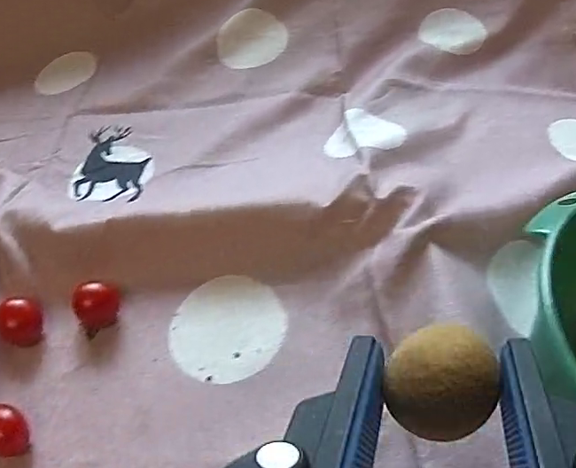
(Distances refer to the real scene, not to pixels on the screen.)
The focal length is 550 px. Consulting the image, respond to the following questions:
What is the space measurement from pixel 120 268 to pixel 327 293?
0.126 meters

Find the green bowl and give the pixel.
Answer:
(560, 330)

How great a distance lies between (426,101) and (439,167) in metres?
0.091

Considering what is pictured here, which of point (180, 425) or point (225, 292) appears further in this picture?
point (225, 292)

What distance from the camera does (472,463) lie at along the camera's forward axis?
20.8 centimetres

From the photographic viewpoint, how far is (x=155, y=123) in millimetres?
438

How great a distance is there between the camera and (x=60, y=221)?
1.055 ft

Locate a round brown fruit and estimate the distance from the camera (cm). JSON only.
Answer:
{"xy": [440, 382], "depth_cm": 10.5}

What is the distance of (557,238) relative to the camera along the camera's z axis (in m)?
0.229

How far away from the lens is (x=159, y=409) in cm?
26.7

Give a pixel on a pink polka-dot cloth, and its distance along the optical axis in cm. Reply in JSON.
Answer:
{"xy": [312, 100], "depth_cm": 44.8}

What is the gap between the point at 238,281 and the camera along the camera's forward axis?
1.058 feet

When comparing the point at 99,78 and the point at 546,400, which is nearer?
the point at 546,400

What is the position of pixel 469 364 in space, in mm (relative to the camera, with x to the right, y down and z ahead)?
(37, 27, 106)

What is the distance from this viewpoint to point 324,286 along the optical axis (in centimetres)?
31.5

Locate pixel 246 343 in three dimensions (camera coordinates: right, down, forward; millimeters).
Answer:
(-24, 59, 293)

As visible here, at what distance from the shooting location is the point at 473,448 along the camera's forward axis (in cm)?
21.2

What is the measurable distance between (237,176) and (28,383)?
0.197m

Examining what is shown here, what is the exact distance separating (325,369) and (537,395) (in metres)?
0.192
